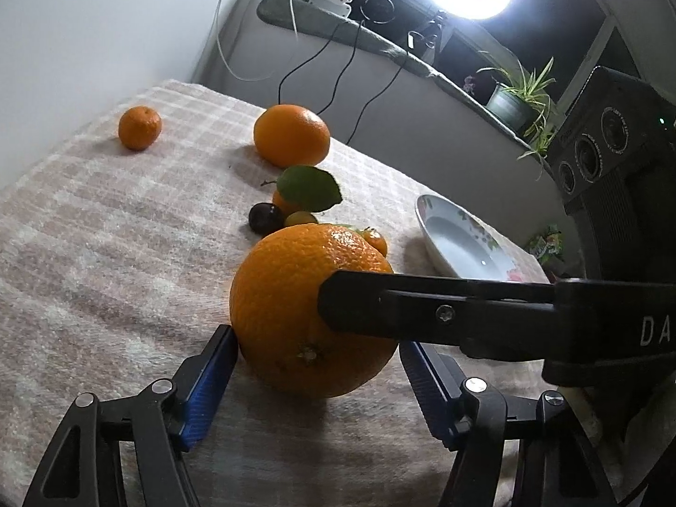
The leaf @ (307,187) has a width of 3.1 cm.
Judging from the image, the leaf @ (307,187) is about 4.8 cm long.
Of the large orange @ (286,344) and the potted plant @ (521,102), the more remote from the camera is the potted plant.
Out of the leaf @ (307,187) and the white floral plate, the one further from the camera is the white floral plate.
